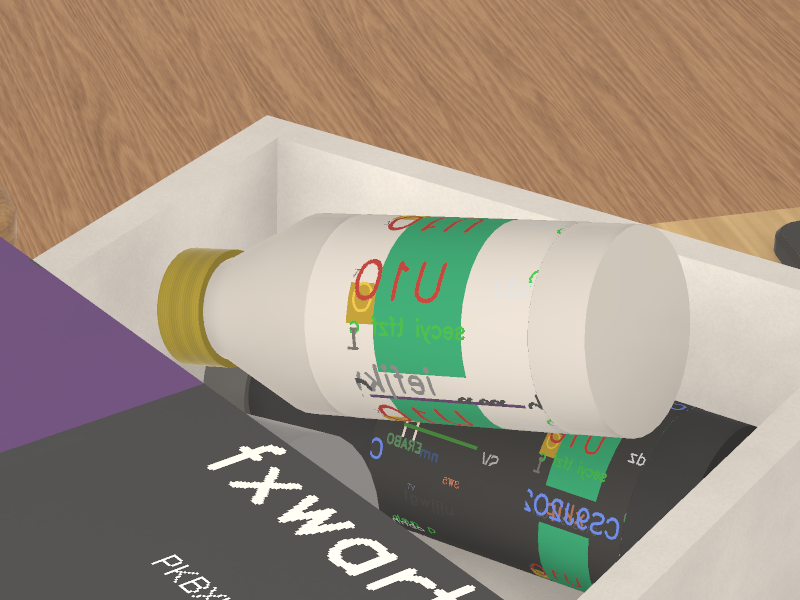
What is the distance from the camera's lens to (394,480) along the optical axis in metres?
0.79

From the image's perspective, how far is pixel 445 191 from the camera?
83.4 cm

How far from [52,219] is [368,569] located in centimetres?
251.8

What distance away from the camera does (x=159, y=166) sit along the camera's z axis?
3004mm

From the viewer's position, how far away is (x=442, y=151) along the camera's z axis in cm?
305.1

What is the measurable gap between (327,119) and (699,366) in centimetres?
231.0

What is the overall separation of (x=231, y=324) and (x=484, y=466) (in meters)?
0.07

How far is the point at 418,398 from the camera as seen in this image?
74.0 cm

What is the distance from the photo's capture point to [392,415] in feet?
2.47

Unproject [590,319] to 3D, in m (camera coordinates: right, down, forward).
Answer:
(0.043, 0.004, 0.708)

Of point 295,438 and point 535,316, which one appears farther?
point 535,316

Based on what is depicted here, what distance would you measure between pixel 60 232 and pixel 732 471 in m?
2.20

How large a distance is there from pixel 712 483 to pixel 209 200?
0.19m

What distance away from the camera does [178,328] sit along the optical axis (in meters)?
0.78

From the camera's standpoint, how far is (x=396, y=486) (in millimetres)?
789

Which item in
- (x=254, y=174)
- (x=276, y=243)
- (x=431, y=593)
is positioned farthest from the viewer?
(x=254, y=174)

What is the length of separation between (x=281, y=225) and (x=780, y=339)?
153mm

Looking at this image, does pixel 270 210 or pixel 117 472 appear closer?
pixel 117 472

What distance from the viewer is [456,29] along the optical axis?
3.32 meters

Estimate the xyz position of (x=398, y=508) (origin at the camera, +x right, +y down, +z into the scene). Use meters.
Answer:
(0.000, 0.053, 0.794)

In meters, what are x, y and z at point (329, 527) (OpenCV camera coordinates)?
(-0.009, 0.030, 0.412)

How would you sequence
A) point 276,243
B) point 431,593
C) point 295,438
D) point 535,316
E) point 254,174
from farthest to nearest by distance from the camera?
point 254,174 > point 276,243 > point 535,316 > point 295,438 > point 431,593
